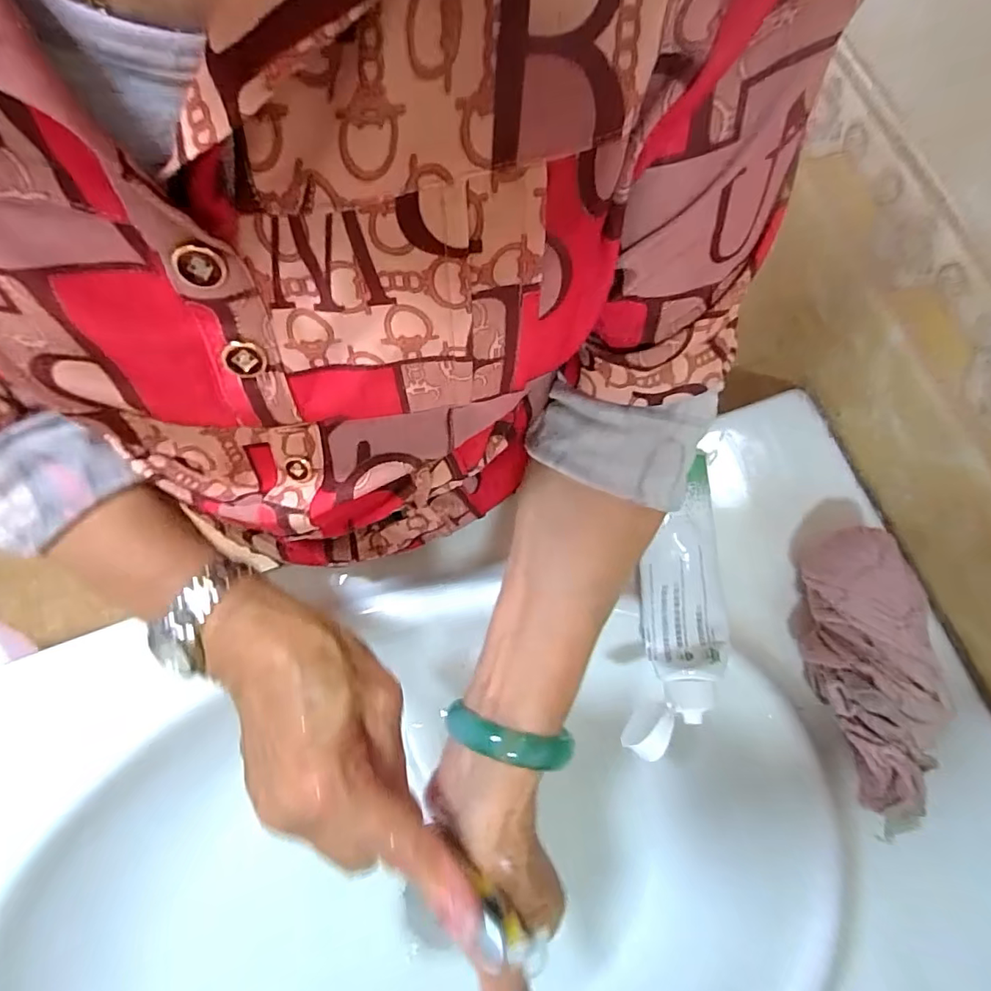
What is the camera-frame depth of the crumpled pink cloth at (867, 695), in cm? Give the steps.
Edge pixels: (828, 528), (919, 821)
Actual span parallel to the image plane ≈ 18.7 cm
Span in the image = √((919 - 828)² + (821 - 528)²) = 307 px
Focal length ≈ 530 px
Depth = focal length · actual span / span in the image = 530 · 18.7 / 307 = 32.3 cm
